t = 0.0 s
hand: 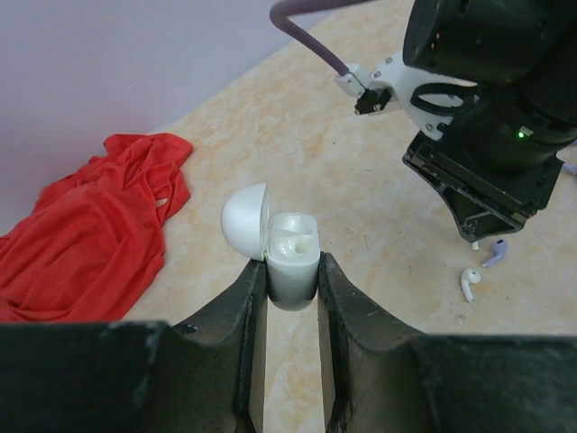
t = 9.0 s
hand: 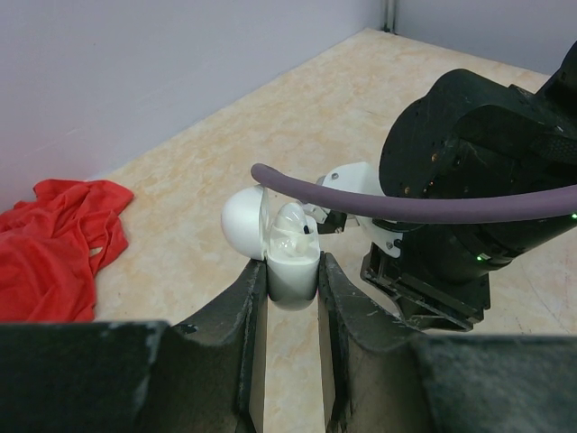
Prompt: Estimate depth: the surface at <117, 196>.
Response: The camera is 55.5 cm from the surface at <117, 196>.

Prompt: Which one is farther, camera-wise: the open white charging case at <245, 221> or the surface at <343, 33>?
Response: The surface at <343, 33> is the farther one.

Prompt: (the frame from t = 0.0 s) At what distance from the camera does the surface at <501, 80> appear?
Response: Approximately 17.7 cm.

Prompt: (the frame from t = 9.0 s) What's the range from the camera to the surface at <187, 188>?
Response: Somewhere near 55.3 cm.

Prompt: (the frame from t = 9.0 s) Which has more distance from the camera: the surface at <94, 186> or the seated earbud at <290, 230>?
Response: That's the surface at <94, 186>.

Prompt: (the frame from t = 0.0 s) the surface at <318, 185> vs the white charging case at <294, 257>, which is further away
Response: I think the surface at <318, 185>.

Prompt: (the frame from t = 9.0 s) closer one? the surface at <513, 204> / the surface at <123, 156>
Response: The closer one is the surface at <513, 204>.

